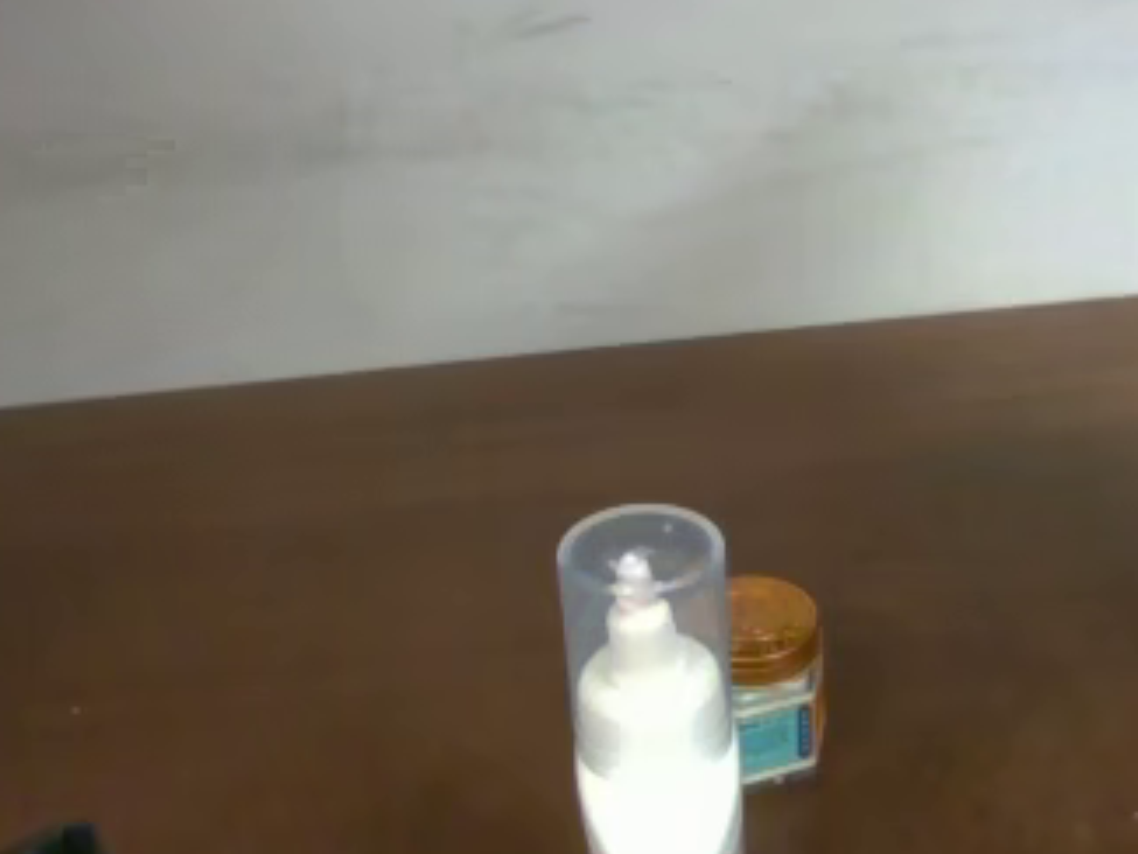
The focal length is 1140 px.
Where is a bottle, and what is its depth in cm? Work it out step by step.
Pixel: (642, 554)
Edges: (582, 812), (739, 800)
Size in pixels = √((739 - 582)² + (812 - 800)²) = 157 px
Physical size ≈ 2.8 cm
Distance = focal length × physical size / size in pixels = 1140 × 2.8 / 157 = 20.3 cm
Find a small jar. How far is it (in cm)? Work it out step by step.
Pixel: (772, 610)
Edges: (772, 577), (781, 780)
Size in pixels = √((781 - 772)² + (780 - 577)²) = 203 px
Physical size ≈ 6.0 cm
Distance = focal length × physical size / size in pixels = 1140 × 6.0 / 203 = 33.7 cm
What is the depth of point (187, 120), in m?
0.57
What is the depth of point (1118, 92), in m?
0.58
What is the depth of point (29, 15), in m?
0.54
